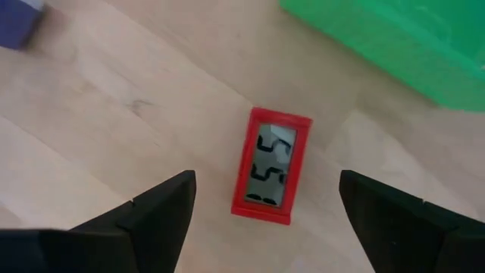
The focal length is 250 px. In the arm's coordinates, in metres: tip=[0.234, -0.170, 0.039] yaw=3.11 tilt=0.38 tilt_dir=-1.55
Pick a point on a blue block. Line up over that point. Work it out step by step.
Blue block: pixel (20, 11)
Where the gripper would land: (263, 170)
Offset right in the image ~ -0.133 m
Offset up in the image ~ 0.086 m
Image right, in the arm's axes = (cos(yaw), sin(yaw)) = (cos(3.11), sin(3.11)) = (-1.000, 0.032)
Image up, in the arm's axes = (-sin(yaw), cos(yaw)) = (-0.032, -1.000)
Move = offset right * image right + offset up * image up = -0.133 * (-1.000, 0.032) + 0.086 * (-0.032, -1.000) = (0.130, -0.090) m
Goal = tip + move = (0.234, -0.170) + (0.130, -0.090) = (0.364, -0.260) m
Length of the move = sqrt(0.130**2 + (-0.090)**2) = 0.158 m
Already lined up (within 0.02 m)? 0.158 >= 0.02, so no
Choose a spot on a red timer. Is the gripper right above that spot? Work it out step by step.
Red timer: pixel (276, 133)
Where the gripper would land: (263, 170)
Offset right in the image ~ 0.007 m
Offset up in the image ~ 0.021 m
Image right, in the arm's axes = (cos(yaw), sin(yaw)) = (cos(3.11), sin(3.11)) = (-1.000, 0.032)
Image up, in the arm's axes = (-sin(yaw), cos(yaw)) = (-0.032, -1.000)
Move = offset right * image right + offset up * image up = 0.007 * (-1.000, 0.032) + 0.021 * (-0.032, -1.000) = (-0.008, -0.021) m
Goal = tip + move = (0.234, -0.170) + (-0.008, -0.021) = (0.226, -0.191) m
Length of the move = sqrt((-0.008)**2 + (-0.021)**2) = 0.022 m
Lined up (within 0.02 m)? 0.022 >= 0.02, so no
